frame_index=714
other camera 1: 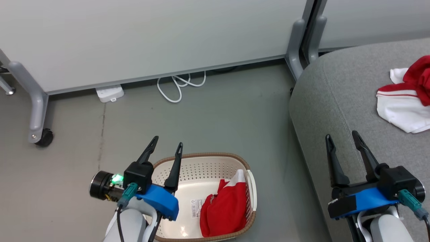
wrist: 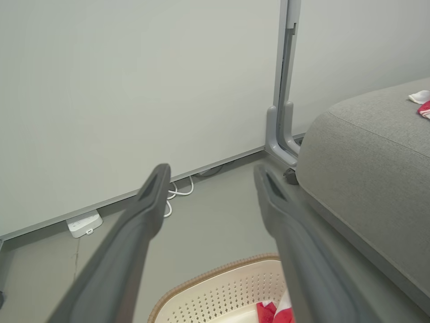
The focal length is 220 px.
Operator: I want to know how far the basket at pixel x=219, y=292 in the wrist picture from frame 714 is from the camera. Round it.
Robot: Roughly 43 centimetres.
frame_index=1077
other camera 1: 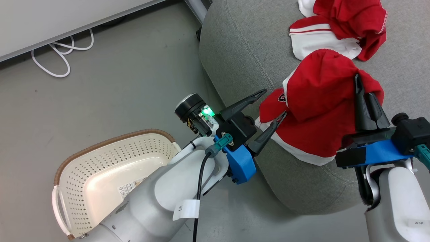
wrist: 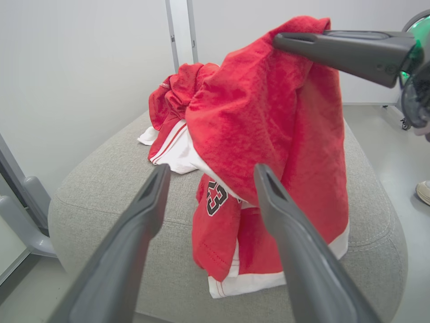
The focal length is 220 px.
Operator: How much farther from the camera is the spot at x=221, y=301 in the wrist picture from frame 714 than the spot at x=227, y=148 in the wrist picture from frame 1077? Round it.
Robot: 30 centimetres.
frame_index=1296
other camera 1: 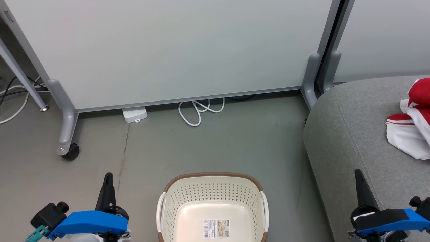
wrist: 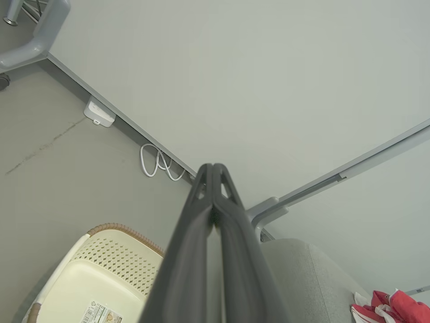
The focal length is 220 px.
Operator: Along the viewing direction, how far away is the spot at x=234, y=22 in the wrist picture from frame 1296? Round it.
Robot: Roughly 56 centimetres.
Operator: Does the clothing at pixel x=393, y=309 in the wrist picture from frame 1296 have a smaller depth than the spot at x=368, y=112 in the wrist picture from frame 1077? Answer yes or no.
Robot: Yes.
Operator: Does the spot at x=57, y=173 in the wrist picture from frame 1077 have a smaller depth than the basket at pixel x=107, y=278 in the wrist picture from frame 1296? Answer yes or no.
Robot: No.
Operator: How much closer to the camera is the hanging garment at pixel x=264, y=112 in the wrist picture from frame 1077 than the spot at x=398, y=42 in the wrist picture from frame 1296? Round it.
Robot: 40 centimetres.
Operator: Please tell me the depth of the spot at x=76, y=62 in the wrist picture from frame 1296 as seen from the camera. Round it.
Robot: Roughly 65 centimetres.
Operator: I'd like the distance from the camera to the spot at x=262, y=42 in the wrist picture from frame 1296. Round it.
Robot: Roughly 58 centimetres.
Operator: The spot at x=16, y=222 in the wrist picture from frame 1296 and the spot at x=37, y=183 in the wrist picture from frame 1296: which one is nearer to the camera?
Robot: The spot at x=16, y=222 in the wrist picture from frame 1296.
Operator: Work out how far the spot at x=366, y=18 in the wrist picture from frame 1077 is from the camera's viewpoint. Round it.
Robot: Roughly 106 centimetres.
